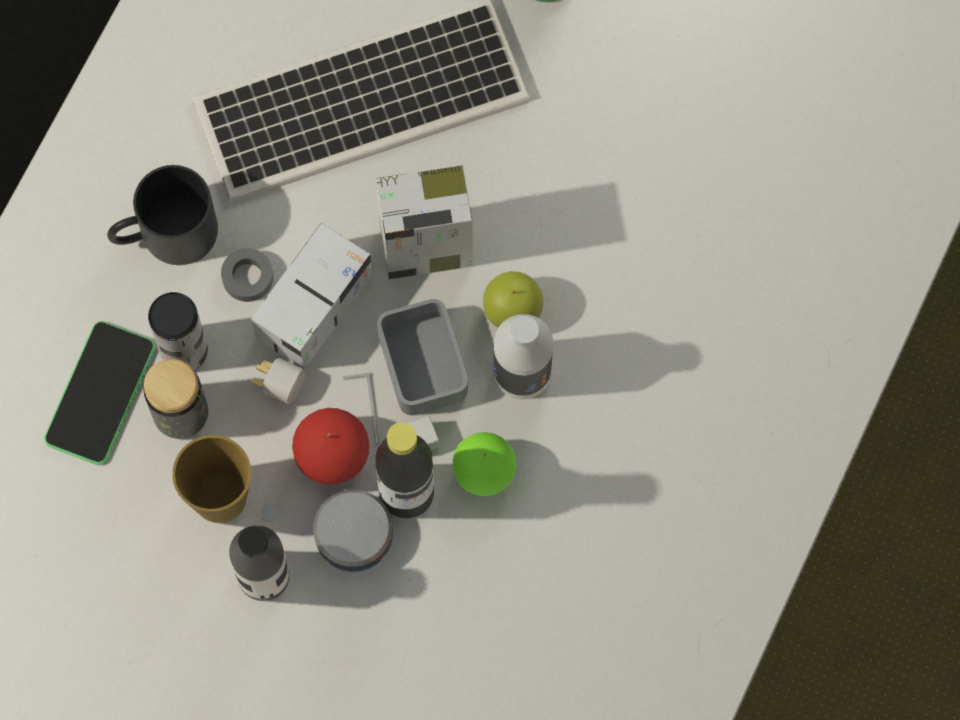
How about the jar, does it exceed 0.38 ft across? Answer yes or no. No.
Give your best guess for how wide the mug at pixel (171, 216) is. ~0.3 ft.
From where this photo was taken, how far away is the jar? ~10.4 ft.
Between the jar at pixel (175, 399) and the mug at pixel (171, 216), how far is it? ~0.9 ft.
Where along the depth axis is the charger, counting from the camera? ~10.7 ft.
